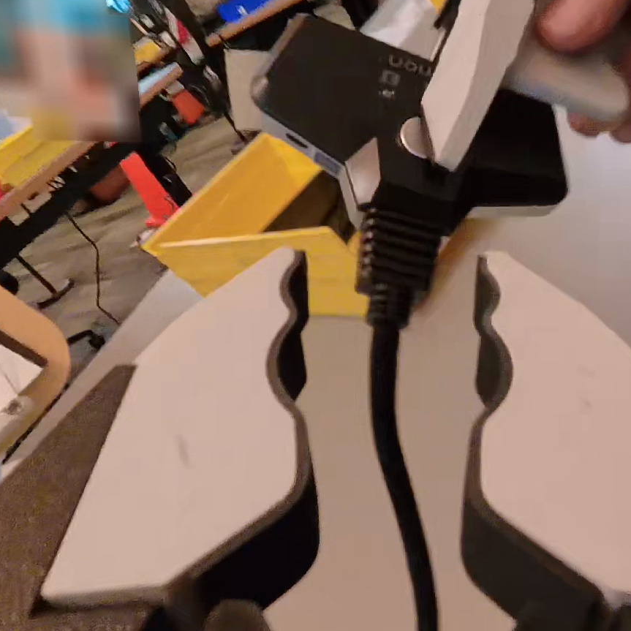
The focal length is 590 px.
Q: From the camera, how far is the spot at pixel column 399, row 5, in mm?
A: I'd estimate 1347 mm.
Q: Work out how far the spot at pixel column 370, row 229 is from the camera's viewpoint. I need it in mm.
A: About 152 mm from the camera.
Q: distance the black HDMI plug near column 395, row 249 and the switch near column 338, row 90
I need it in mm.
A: I get 53 mm.
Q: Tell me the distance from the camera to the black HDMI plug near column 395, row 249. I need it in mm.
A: Its depth is about 151 mm.
